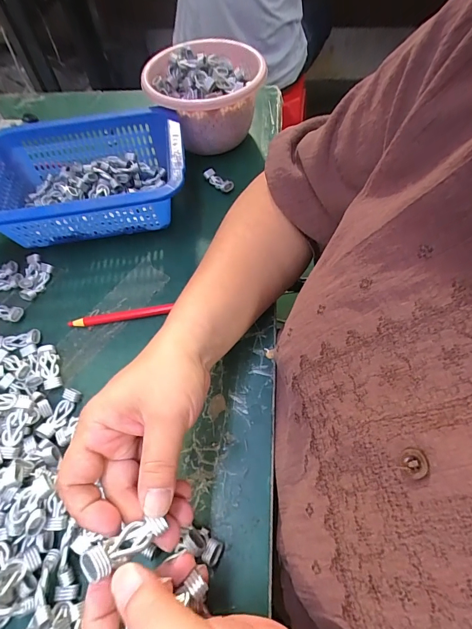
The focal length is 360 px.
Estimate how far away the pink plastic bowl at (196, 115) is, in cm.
45.5
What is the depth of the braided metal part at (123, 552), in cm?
18.3
